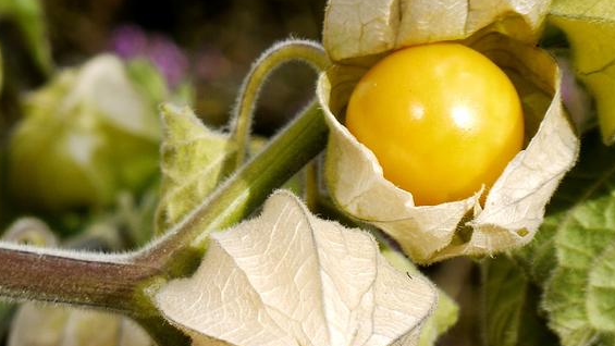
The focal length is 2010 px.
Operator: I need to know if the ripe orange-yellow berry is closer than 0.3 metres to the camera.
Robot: yes
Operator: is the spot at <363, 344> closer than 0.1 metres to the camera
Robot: no
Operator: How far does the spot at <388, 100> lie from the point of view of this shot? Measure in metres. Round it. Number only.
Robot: 0.23
